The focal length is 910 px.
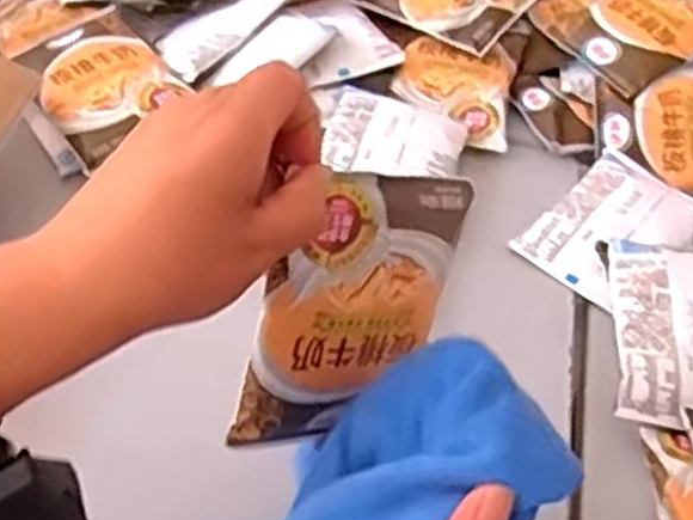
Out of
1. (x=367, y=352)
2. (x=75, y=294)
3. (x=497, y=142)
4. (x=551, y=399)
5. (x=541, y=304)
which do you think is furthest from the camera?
(x=497, y=142)

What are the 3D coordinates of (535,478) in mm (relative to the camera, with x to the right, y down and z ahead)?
(63, 73, 301)

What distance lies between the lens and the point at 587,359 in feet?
1.840

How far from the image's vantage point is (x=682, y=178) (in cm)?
66.8

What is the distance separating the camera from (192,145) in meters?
0.311

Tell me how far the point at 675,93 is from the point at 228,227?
1.572ft

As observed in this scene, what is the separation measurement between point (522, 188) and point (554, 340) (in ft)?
0.481

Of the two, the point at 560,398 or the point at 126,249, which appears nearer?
the point at 126,249

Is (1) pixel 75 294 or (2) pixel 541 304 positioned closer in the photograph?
(1) pixel 75 294

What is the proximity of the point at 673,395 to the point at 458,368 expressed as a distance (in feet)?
0.713

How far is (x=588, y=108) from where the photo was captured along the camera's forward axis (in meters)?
0.700

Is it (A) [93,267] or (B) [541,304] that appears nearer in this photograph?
(A) [93,267]

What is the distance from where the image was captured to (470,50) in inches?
27.95

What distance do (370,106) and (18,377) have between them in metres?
0.418

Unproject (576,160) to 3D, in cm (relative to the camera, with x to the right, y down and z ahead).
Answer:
(17.2, -7.4, 69.7)

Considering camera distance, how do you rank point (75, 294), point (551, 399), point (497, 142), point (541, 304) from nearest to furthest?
point (75, 294), point (551, 399), point (541, 304), point (497, 142)

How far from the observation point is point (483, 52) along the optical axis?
0.711 metres

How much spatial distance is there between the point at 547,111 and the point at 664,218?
5.27 inches

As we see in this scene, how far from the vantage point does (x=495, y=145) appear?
27.24 inches

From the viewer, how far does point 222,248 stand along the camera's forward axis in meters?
0.313

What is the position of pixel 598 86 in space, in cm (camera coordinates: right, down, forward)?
(19.0, -13.0, 70.6)

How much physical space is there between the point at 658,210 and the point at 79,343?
44.3cm

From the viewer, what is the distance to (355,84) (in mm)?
702
